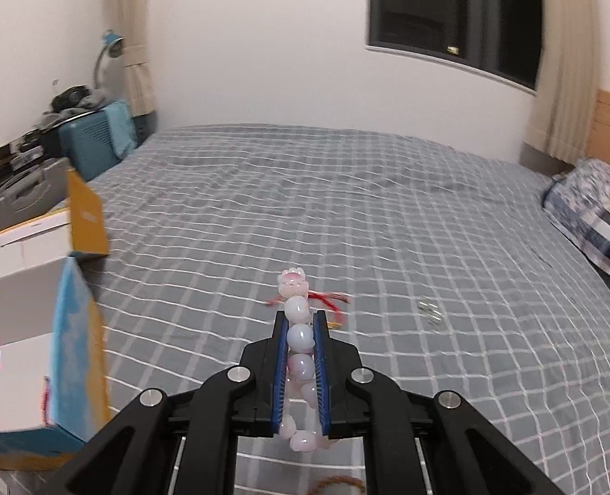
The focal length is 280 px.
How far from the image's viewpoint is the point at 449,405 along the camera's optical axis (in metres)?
0.057

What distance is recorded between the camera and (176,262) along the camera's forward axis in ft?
1.526

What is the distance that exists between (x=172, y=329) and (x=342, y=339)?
22.8cm

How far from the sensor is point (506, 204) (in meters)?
0.763

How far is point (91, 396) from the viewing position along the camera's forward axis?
0.203m

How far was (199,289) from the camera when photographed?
41.2 cm

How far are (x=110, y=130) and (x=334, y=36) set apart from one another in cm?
98.3

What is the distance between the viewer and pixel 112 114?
2.897 feet

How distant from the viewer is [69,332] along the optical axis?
0.690 ft

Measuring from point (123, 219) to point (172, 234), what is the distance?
0.179m

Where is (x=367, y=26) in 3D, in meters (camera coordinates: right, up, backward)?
(0.246, 0.866, -0.834)

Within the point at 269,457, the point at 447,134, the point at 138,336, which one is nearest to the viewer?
the point at 269,457

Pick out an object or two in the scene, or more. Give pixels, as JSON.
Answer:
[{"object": "open box", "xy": [21, 301]}, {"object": "pink bead bracelet", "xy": [299, 342]}]

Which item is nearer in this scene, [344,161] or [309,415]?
[309,415]

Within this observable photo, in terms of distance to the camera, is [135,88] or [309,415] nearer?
[309,415]

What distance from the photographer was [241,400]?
6.7cm

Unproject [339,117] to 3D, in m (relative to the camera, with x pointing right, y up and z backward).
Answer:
(0.141, 0.530, -1.064)

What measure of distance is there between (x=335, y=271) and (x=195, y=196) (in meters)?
0.459
